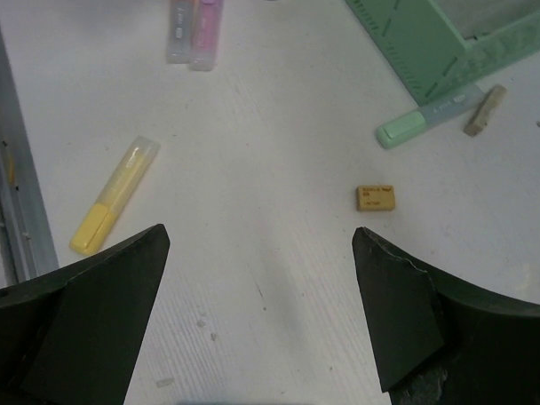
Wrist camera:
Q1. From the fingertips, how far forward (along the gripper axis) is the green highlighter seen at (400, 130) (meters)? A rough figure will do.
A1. Estimated 0.17 m.

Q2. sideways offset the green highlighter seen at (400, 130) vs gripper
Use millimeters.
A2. Around 123 mm to the right.

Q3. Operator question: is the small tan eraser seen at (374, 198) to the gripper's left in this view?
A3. nope

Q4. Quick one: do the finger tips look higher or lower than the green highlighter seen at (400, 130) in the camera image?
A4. The finger tips are lower in the camera image.

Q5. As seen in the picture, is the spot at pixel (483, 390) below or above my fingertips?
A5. The spot at pixel (483, 390) appears below the fingertips in the picture.

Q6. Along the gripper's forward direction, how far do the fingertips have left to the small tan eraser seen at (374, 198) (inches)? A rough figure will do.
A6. 5 in along the approach axis.

